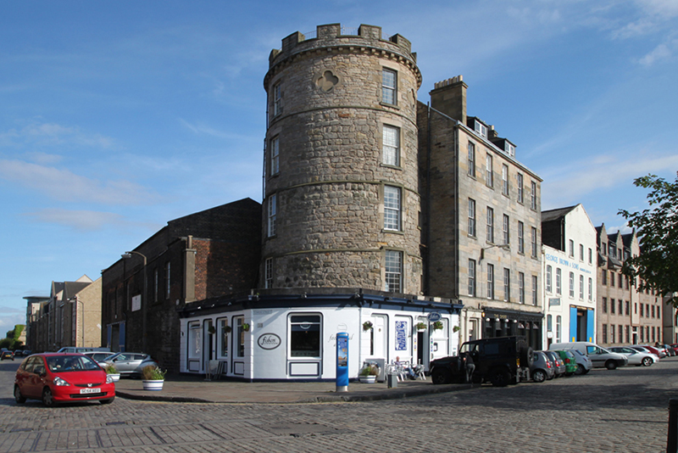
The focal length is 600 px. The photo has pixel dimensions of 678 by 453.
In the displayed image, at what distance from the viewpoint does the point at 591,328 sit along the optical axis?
51.0m

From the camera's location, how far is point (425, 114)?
3506 cm

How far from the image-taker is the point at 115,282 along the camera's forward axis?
5247cm

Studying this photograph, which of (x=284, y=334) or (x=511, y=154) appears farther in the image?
(x=511, y=154)

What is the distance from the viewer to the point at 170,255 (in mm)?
33750

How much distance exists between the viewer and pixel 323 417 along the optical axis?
1322 cm

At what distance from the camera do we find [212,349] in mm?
27625

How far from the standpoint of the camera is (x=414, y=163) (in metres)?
31.3

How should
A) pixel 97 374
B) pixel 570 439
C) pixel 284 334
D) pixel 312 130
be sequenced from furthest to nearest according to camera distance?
pixel 312 130, pixel 284 334, pixel 97 374, pixel 570 439

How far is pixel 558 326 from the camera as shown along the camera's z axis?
45188mm

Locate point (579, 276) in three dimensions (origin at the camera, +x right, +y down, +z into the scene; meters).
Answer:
(19.65, 4.06, 49.28)

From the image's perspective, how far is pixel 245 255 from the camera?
110ft

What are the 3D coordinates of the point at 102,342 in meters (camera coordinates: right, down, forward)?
(-22.89, 11.22, 58.44)

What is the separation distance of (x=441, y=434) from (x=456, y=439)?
0.49 meters

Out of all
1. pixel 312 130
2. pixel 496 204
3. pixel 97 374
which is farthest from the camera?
pixel 496 204

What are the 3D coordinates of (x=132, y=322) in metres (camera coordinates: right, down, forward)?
(-15.05, 7.02, 43.94)

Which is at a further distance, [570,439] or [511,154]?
[511,154]

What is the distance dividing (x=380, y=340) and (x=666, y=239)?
11.9 m

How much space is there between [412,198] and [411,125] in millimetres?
3813

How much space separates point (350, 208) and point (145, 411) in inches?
614

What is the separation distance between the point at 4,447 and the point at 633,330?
218 ft

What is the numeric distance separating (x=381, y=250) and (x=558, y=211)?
27481 mm

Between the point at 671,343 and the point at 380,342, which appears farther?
the point at 671,343
